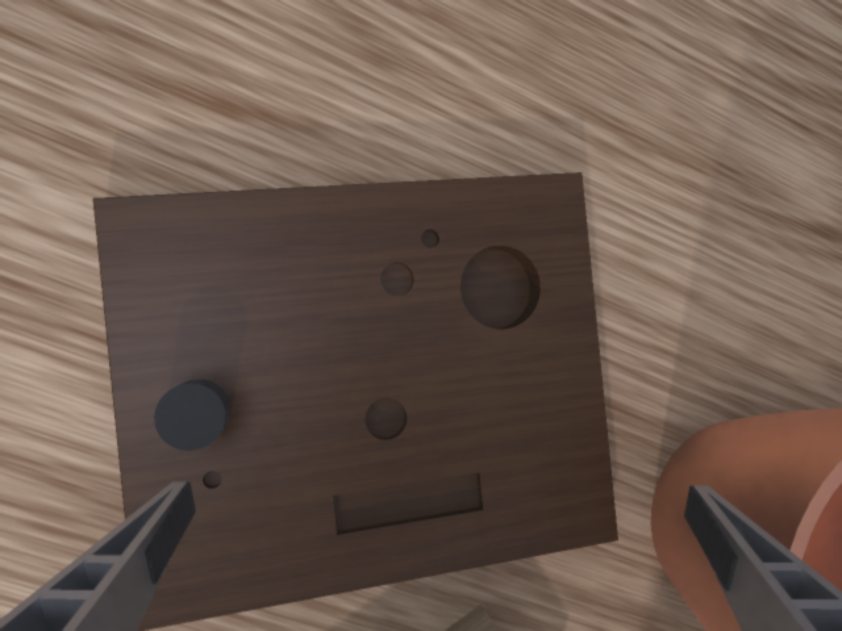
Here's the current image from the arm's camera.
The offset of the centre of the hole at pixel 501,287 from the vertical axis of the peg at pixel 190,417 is 107 millimetres.
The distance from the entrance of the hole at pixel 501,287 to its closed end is 10 millimetres.
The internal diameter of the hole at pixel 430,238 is 6 millimetres.
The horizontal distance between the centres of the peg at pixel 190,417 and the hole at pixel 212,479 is 22 millimetres.
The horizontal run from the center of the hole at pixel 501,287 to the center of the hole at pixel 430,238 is 30 millimetres.
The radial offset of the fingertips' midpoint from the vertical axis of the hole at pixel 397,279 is 50 millimetres.
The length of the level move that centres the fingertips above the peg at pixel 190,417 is 58 millimetres.
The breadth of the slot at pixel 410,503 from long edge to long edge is 13 millimetres.
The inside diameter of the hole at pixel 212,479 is 6 millimetres.
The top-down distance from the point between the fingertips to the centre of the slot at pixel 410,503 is 27 millimetres.
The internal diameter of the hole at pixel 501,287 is 29 millimetres.
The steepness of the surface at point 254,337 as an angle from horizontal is 0 deg.
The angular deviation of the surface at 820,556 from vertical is 15 deg.
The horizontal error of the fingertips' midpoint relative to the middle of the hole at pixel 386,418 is 4 millimetres.
